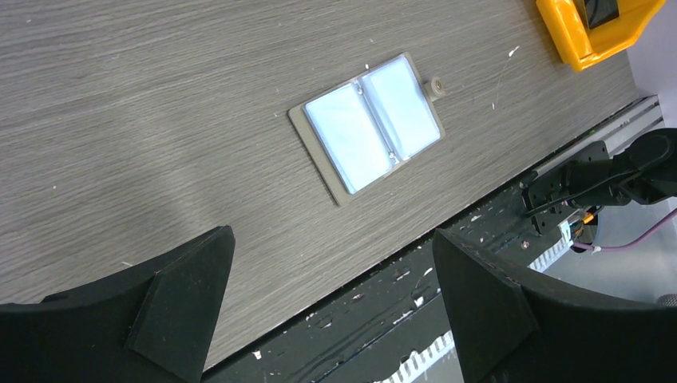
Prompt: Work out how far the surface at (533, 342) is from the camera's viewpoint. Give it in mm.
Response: 74 mm

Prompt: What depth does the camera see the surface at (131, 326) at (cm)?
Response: 7.6 cm

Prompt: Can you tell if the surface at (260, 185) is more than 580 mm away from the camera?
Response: no

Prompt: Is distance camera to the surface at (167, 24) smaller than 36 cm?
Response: yes

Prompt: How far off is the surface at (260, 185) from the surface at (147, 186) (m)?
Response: 0.089 m

